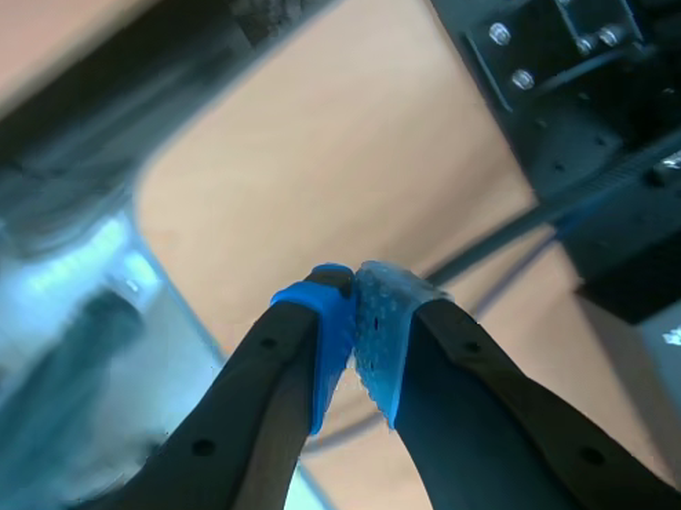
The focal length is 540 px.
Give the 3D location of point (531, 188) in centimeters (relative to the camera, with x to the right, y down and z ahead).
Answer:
(12.4, -4.3, 36.2)

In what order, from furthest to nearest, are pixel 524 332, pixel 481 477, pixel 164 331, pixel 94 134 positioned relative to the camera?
1. pixel 164 331
2. pixel 94 134
3. pixel 524 332
4. pixel 481 477

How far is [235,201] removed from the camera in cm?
35.5

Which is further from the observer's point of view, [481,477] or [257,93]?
[257,93]

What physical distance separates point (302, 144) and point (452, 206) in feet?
0.350

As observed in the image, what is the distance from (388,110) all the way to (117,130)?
1.227 ft

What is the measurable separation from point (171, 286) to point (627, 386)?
32.1 centimetres

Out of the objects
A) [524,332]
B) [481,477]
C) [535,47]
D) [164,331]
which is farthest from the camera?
[164,331]

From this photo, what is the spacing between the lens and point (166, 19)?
18.95 inches

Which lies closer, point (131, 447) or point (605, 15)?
point (605, 15)

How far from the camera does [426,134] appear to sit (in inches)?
13.92

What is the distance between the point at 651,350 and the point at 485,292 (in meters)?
0.105

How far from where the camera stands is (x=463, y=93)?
35.0 cm

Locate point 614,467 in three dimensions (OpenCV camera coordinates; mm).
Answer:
(33, 26, 66)

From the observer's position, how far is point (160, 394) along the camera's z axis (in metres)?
1.161

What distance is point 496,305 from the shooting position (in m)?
0.382

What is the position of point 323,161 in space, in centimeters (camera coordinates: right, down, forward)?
(-1.2, -6.0, 35.3)

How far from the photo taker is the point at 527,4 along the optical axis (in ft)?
1.059

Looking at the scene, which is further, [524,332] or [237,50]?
[237,50]

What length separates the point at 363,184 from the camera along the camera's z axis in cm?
35.7

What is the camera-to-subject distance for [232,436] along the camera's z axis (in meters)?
0.070

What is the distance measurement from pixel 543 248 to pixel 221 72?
422mm

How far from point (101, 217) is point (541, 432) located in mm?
1128
